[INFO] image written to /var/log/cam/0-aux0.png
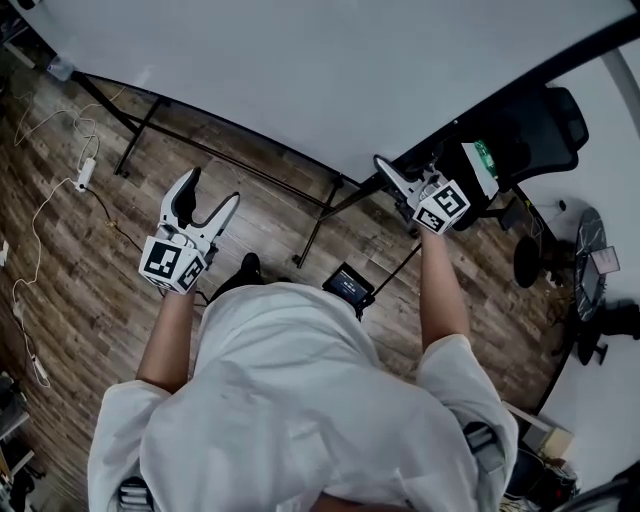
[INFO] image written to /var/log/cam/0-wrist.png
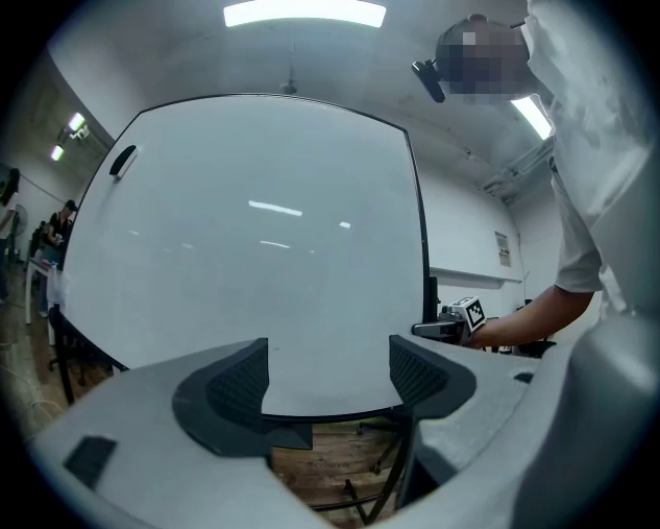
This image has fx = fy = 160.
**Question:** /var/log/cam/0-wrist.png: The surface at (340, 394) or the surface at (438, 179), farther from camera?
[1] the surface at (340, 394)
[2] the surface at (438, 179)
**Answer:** [2] the surface at (438, 179)

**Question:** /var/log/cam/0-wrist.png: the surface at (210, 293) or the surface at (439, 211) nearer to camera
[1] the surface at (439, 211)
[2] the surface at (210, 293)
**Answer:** [2] the surface at (210, 293)

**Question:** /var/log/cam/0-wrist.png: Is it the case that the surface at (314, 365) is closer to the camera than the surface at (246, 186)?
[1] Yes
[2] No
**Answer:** [2] No

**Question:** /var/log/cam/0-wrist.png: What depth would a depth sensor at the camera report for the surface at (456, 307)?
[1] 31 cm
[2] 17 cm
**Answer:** [1] 31 cm

